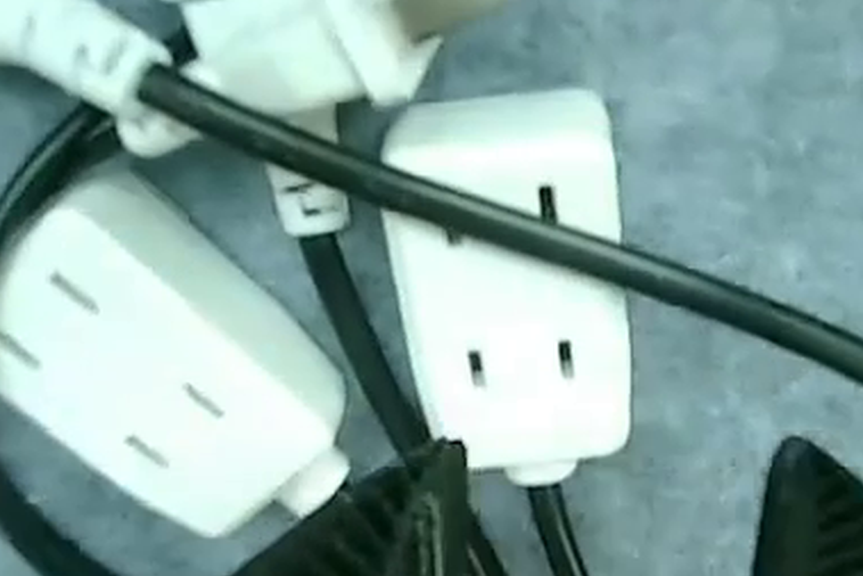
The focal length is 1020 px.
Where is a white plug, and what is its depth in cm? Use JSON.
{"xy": [130, 340], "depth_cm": 13.7}
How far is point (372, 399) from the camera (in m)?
0.159
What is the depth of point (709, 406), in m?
0.164
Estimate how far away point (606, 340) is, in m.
0.141
